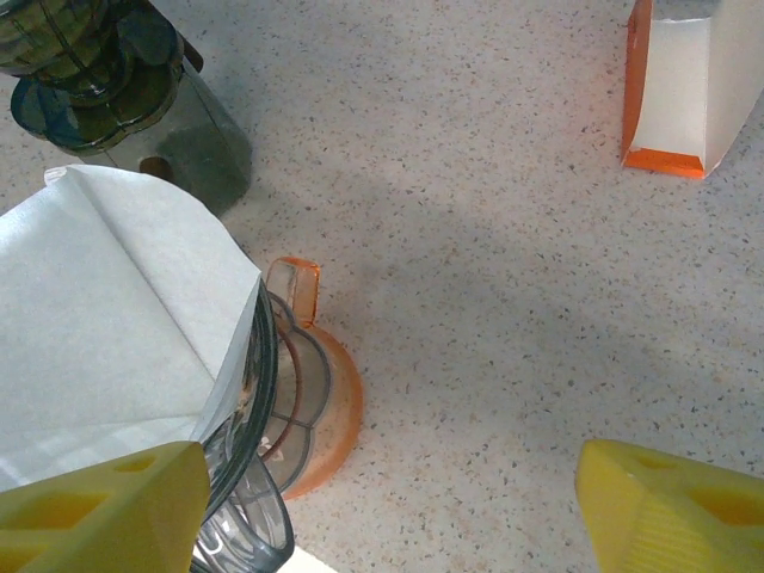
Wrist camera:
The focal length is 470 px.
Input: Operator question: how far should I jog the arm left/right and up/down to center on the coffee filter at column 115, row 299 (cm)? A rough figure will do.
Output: left 9 centimeters, up 0 centimeters
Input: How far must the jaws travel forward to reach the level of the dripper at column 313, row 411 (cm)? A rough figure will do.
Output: 9 centimeters
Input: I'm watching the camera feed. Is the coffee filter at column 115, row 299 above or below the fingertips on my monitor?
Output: above
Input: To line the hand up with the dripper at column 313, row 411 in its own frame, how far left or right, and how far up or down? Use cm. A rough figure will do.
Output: left 3 centimeters, down 6 centimeters
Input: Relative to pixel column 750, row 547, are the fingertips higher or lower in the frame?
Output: higher
